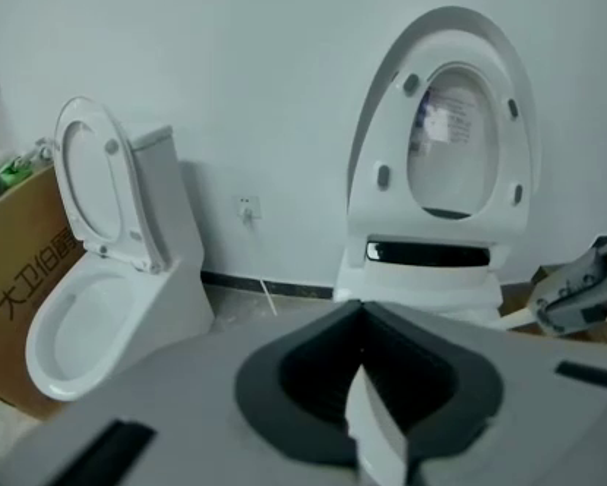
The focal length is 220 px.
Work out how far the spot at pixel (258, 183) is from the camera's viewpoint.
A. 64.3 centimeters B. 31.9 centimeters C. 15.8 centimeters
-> A.
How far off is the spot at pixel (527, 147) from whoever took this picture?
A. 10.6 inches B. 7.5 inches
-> A.
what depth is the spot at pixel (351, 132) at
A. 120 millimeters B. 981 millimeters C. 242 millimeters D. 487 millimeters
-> D.
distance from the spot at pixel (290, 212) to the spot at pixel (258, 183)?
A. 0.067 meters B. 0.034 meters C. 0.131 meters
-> C.
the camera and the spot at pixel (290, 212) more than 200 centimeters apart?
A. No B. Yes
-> A.
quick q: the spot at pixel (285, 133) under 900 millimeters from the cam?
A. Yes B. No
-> A.
